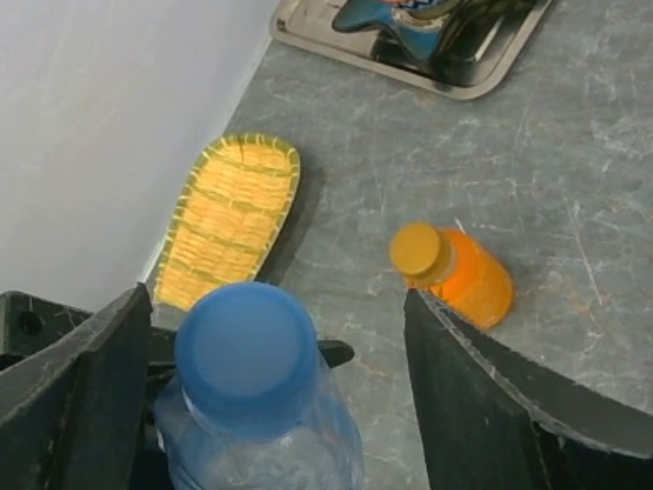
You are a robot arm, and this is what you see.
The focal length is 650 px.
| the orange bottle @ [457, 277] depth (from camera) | 465 millimeters. |
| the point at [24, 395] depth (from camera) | 85 millimeters. |
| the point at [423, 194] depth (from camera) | 609 millimeters. |
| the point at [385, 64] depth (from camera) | 681 millimeters. |
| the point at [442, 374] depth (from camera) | 116 millimeters. |
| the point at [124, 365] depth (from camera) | 120 millimeters. |
